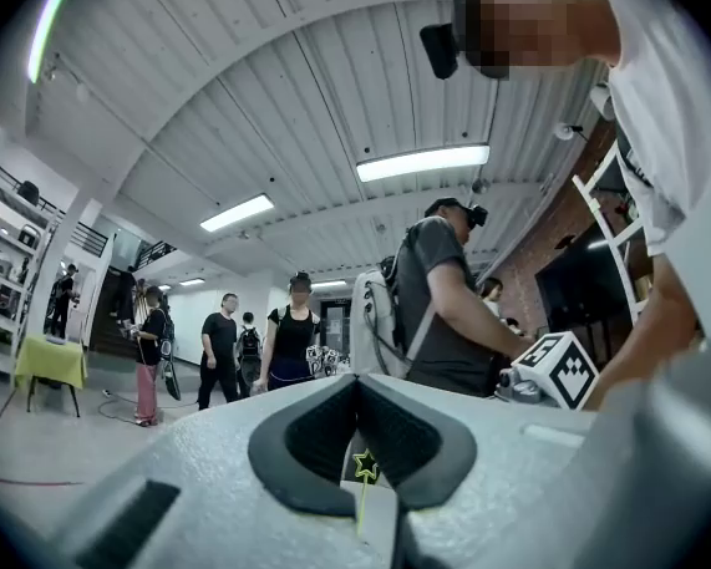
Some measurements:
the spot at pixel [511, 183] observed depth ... 2062 millimeters
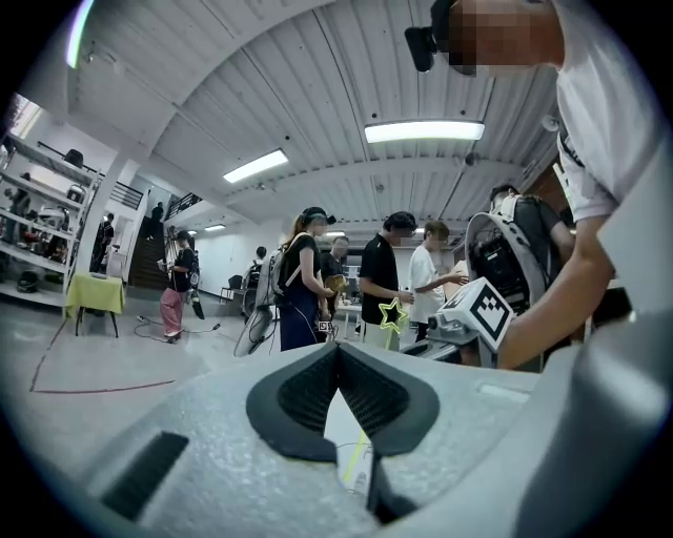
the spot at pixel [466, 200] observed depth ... 2783 millimeters
